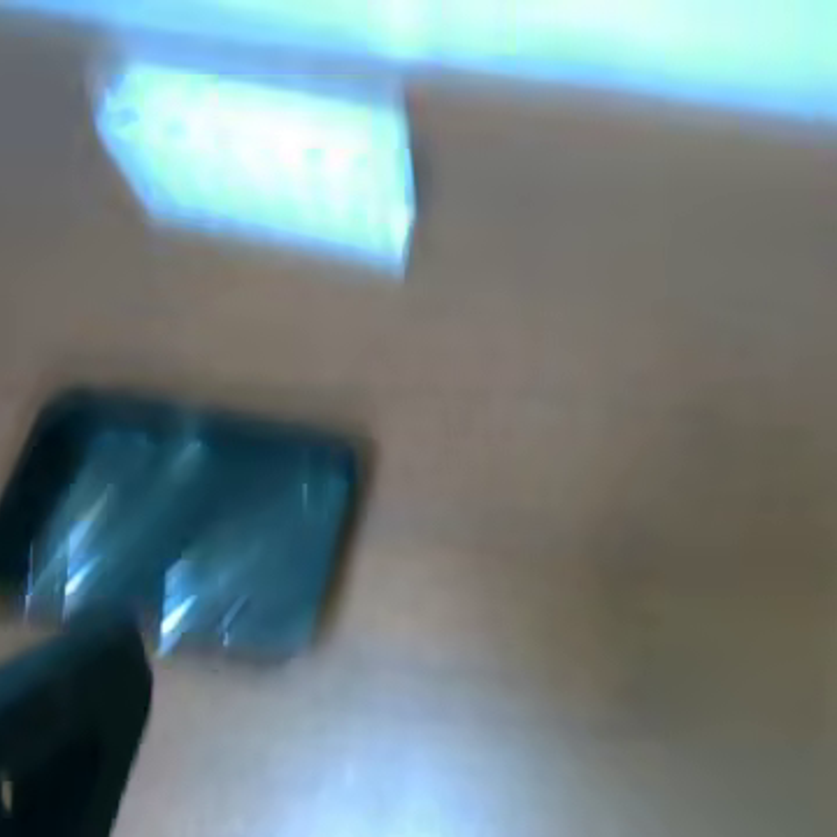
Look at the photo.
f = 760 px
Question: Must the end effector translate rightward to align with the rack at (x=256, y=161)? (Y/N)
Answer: N.

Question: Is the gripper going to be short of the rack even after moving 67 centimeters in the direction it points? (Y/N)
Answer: N.

